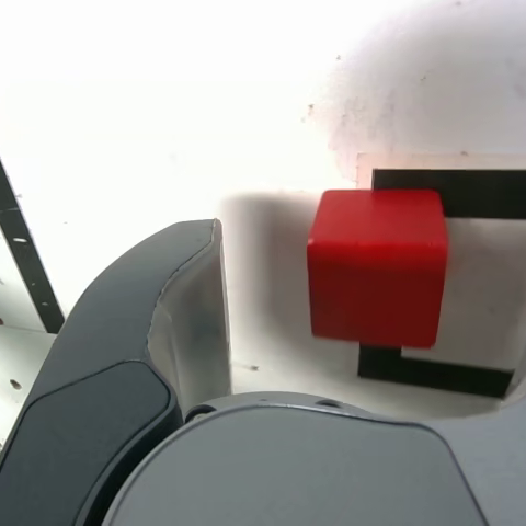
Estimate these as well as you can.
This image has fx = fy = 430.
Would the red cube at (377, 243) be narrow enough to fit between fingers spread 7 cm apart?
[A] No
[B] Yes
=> [B]
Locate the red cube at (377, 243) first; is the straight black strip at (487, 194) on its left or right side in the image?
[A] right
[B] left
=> [A]
